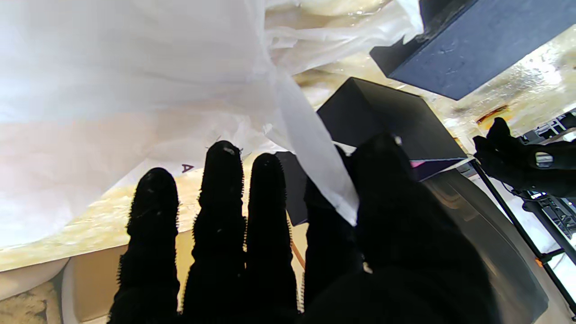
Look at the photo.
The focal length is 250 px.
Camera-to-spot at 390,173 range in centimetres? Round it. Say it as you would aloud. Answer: Seven centimetres.
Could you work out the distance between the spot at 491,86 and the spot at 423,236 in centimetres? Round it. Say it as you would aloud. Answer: Thirty-four centimetres.
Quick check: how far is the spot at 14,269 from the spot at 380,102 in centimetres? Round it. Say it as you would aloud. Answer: Forty-seven centimetres.
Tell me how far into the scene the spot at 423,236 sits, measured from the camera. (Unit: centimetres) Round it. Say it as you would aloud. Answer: Six centimetres.
